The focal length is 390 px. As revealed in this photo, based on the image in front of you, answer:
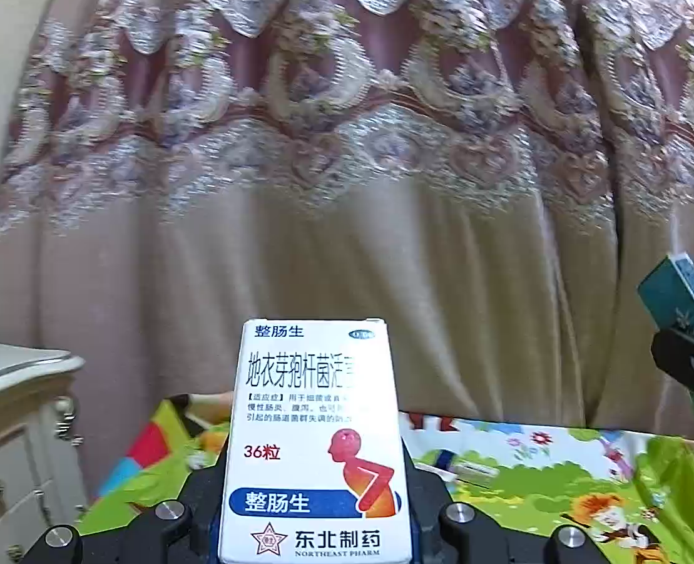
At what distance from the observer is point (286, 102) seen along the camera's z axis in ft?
2.208

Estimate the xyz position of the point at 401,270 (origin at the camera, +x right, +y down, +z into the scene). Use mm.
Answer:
(94, -21, 667)

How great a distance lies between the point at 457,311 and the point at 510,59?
1.754 ft

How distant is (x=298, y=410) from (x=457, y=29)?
729 mm

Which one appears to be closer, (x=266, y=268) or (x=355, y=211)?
(x=355, y=211)

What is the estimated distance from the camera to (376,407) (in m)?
0.091

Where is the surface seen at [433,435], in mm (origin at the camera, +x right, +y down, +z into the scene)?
(172, 288, 685)

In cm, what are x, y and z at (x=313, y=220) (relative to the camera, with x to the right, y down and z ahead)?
(-5.8, -10.8, 67.2)

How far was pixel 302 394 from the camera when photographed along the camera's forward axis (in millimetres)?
92

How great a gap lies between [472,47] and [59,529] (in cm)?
76.4

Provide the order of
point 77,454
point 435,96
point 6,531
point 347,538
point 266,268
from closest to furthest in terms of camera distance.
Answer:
point 347,538
point 6,531
point 77,454
point 435,96
point 266,268

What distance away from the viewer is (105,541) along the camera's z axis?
0.058 metres

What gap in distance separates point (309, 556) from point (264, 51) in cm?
85.9

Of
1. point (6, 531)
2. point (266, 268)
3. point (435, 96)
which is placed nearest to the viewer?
point (6, 531)

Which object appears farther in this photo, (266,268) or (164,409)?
(266,268)

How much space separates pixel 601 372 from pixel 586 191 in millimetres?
349

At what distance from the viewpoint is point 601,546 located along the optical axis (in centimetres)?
33.7

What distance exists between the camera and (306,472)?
3.02 inches

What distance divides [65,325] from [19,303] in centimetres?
18.9

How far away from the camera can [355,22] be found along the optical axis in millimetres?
629

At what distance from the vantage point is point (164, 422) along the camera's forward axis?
0.451 m

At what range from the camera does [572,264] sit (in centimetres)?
63.1

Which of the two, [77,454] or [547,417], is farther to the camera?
[547,417]
